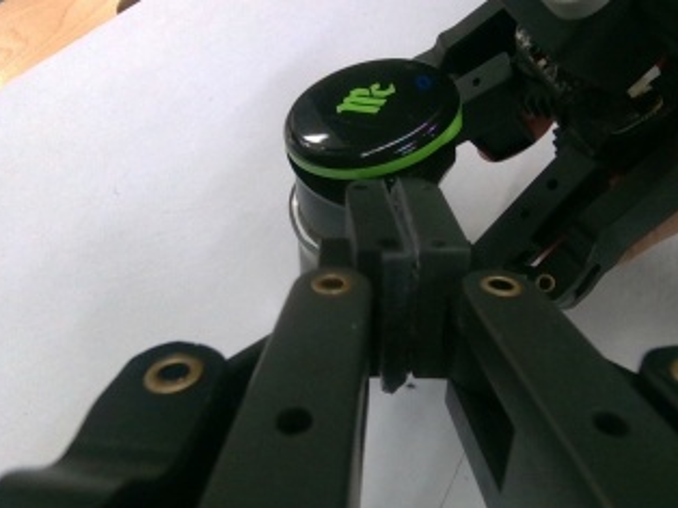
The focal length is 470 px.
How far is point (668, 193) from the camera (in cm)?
11.1
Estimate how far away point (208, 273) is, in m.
0.207
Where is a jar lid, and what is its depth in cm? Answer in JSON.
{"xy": [376, 115], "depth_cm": 11.0}
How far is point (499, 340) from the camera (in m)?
0.065
